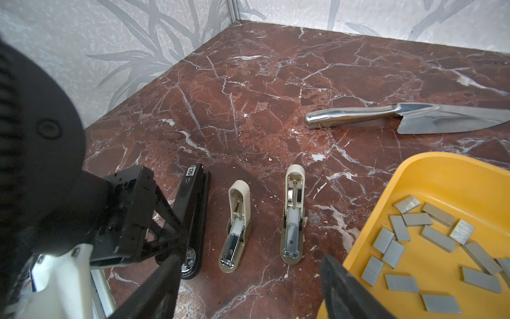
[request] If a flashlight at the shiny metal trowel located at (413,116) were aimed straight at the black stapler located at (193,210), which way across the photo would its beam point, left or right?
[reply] Left
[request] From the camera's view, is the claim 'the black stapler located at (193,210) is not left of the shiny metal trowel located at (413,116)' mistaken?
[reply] Yes
